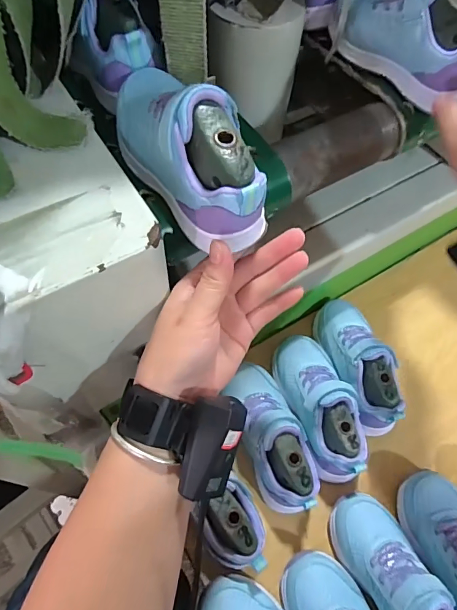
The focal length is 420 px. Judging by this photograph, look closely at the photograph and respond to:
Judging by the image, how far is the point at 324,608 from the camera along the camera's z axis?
0.384m

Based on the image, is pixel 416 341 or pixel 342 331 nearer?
pixel 342 331

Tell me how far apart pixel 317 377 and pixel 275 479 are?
119 mm

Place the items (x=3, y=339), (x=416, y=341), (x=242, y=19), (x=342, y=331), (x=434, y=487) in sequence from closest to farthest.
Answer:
(x=3, y=339)
(x=242, y=19)
(x=434, y=487)
(x=342, y=331)
(x=416, y=341)

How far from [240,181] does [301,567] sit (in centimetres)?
36.8

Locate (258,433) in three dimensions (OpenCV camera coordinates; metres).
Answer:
(0.031, 0.130, 0.427)

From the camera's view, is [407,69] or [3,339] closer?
[3,339]

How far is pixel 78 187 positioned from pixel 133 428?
17.0 cm

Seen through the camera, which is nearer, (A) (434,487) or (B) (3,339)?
(B) (3,339)

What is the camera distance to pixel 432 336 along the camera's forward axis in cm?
57.4

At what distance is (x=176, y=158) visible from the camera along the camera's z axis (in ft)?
0.942

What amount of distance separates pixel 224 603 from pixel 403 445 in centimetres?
26.7

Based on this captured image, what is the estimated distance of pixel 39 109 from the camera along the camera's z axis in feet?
0.983

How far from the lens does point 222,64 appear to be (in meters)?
0.422

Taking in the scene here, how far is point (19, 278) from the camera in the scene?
245 mm

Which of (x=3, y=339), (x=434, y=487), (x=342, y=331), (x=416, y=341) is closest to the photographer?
(x=3, y=339)

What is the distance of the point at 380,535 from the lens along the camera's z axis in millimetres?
418

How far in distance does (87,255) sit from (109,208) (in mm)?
38

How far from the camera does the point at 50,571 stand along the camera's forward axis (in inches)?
11.31

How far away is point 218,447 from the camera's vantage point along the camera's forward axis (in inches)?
11.03

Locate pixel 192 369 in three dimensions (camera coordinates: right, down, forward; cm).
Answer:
(-2.6, 4.6, 30.3)

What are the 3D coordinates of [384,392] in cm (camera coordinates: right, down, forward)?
(17.0, 9.5, 45.9)

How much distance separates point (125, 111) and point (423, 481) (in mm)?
461
